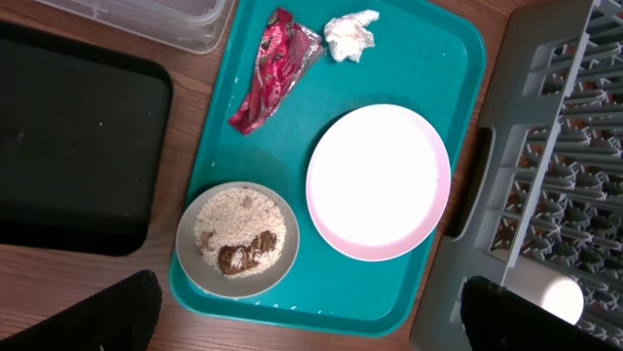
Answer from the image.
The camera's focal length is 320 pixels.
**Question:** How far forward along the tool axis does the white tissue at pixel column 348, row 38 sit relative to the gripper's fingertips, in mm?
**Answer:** 298 millimeters

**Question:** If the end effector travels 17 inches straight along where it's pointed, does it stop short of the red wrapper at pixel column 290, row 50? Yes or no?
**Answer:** no

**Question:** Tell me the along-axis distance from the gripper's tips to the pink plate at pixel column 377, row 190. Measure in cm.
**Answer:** 27.3 centimeters

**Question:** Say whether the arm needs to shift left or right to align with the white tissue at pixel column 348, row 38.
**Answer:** right

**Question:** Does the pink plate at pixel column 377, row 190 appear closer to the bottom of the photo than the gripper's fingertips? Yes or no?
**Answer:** no

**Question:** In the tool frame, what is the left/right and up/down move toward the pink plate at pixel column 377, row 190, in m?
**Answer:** right by 0.080 meters / down by 0.115 meters

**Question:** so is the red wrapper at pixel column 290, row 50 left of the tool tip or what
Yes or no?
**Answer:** yes

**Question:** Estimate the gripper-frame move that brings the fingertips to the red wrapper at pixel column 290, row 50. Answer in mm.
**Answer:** left by 23 millimeters / up by 45 millimeters / forward by 283 millimeters

